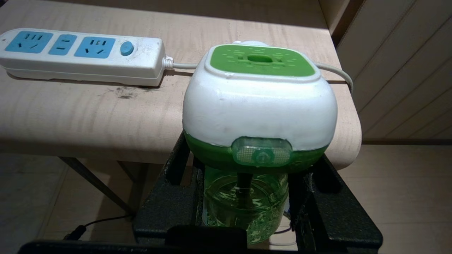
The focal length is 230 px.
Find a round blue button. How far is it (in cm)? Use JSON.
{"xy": [126, 47], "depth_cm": 23.8}
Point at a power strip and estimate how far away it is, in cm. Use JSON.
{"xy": [44, 54], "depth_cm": 22.8}
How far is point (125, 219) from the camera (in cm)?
85.1
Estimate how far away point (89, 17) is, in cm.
31.3
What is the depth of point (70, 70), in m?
0.234
